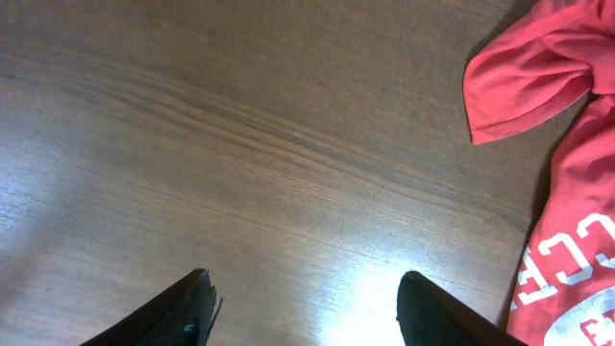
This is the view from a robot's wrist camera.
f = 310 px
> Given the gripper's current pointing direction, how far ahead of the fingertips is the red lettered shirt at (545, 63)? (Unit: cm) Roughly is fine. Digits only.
22
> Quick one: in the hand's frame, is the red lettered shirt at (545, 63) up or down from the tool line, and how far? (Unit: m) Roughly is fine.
0.04 up
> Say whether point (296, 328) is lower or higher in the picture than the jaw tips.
lower
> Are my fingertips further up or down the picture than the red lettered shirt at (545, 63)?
down
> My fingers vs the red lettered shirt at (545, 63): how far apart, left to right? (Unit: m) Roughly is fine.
0.21 to the right
